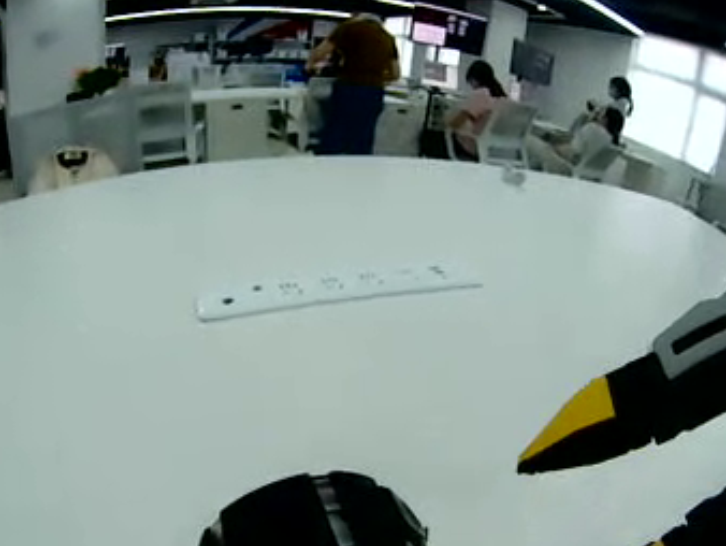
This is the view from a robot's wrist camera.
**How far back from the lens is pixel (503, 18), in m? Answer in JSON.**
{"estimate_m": 5.821}

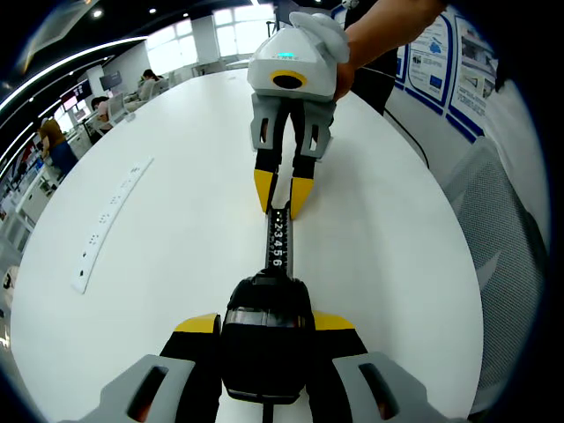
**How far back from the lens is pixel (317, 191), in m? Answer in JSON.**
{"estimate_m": 0.231}

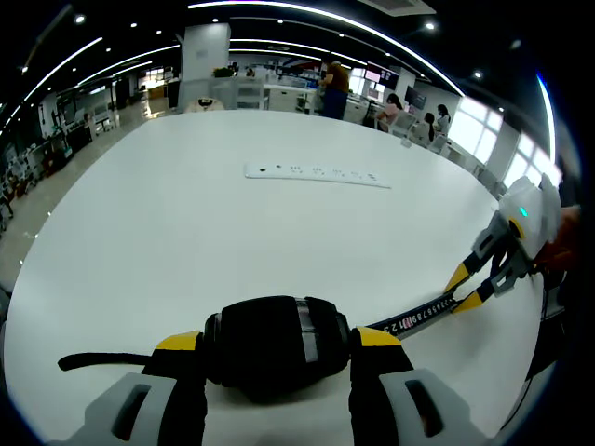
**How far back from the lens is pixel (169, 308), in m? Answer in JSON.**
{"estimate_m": 0.137}

